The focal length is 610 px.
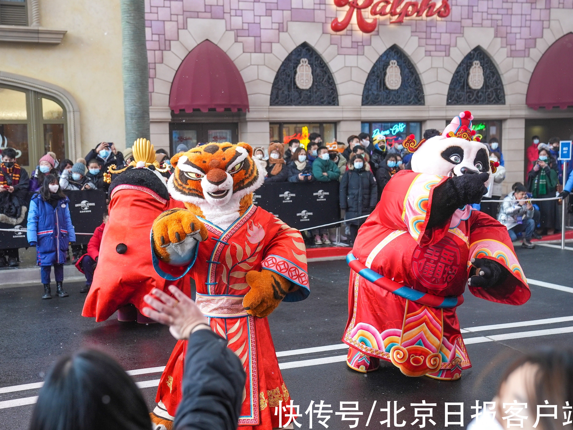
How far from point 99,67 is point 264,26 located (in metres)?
4.11

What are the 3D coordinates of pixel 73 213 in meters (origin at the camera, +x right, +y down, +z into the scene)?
(-3.17, -0.03, 9.08)

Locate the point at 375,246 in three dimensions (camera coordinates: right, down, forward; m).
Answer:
(0.65, 0.23, 4.46)

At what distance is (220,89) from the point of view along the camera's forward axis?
1412 centimetres

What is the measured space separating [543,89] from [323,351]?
14.0 metres

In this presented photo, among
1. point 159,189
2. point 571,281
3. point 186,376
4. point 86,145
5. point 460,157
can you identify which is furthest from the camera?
point 86,145

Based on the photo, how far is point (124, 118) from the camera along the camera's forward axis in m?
12.6

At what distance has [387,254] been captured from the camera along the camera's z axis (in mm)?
4339

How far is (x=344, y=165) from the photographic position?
11015 mm

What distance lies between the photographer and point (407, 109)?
16498 millimetres

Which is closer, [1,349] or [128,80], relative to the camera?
[1,349]

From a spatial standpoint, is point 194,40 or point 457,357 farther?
point 194,40

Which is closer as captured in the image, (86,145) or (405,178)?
(405,178)

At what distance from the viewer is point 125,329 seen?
638 cm

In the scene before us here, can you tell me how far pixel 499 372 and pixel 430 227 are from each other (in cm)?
176

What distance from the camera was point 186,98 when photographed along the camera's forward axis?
46.3 ft

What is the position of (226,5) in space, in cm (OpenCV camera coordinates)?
(-146, -505, 1471)

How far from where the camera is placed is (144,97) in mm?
9087

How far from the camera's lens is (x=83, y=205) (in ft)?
29.9

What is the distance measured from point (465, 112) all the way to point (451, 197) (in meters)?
0.95

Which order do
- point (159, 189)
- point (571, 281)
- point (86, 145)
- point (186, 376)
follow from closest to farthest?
point (186, 376) < point (159, 189) < point (571, 281) < point (86, 145)

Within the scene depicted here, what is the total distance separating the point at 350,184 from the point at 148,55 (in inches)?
267

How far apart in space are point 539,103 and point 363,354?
14320 mm
